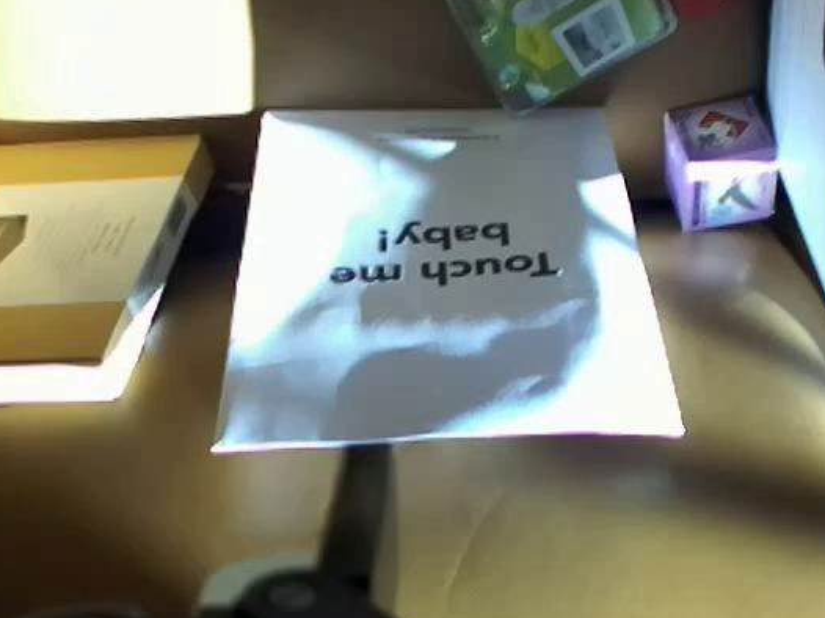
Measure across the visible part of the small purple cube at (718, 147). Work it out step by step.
True size: about 8.5 cm
Opposite edges: (711, 102), (731, 223)
Size in pixels = sqrt((731 - 711)^2 + (223 - 102)^2) = 123 px
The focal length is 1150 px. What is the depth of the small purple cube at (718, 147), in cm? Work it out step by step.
Depth = focal length * true size / size in pixels = 1150 * 8.5 / 123 = 79.5 cm
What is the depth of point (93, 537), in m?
0.566
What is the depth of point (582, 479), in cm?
58.7
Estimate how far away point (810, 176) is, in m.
0.650
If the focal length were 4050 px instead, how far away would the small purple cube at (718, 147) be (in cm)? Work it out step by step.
Depth = focal length * true size / size in pixels = 4050 * 8.5 / 123 = 279.9 cm
